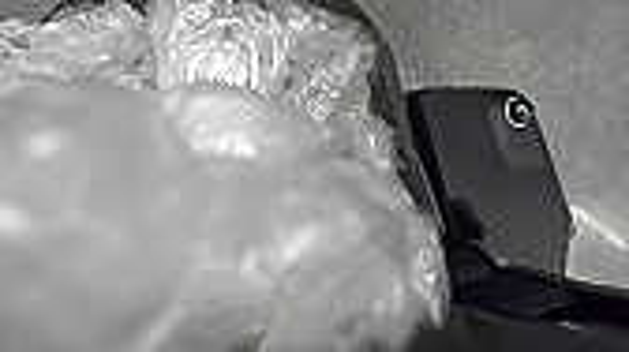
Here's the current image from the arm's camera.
Relative to the camera, point column 578, row 39 sits at a depth of 1100 mm.
Point column 503, row 189 has a depth from the camera of 532 mm.
Point column 20, row 252 sits 125 mm from the camera.
Judging by eye, point column 537, row 58 is 1039 mm from the camera.
